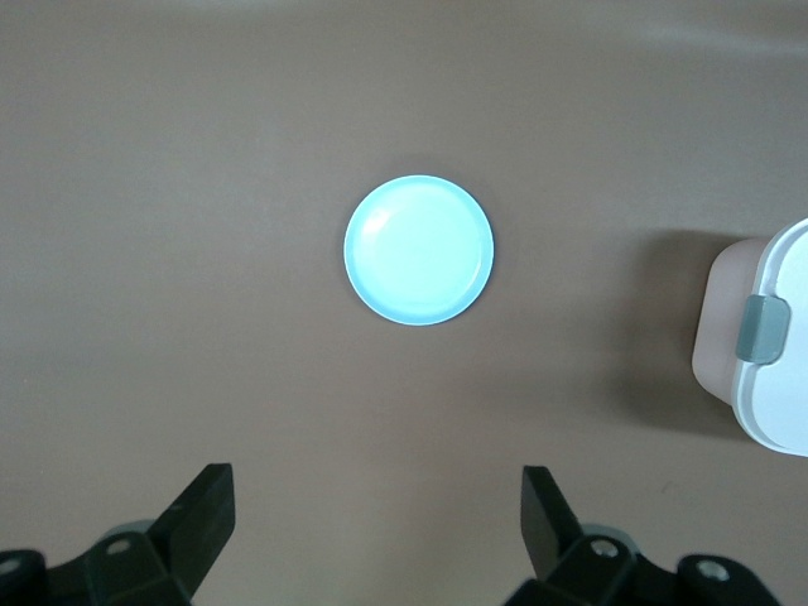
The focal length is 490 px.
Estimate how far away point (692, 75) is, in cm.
58.7
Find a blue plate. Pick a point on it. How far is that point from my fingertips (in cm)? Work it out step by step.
Where the fingertips would meet: at (377, 493), depth ≈ 16.4 cm
Blue plate: at (419, 240), depth ≈ 61.8 cm
Ahead = object depth - fingertip depth = 61.8 - 16.4 = 45.4 cm
Right of the fingertips ≈ 2.5 cm
Down from the fingertips ≈ -14.8 cm
Distance = sqrt(ahead^2 + right^2 + down^2) = sqrt(45.4^2 + 2.5^2 + (-14.8)^2) = 47.8 cm
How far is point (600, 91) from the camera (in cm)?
59.4
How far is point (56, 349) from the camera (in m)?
0.663
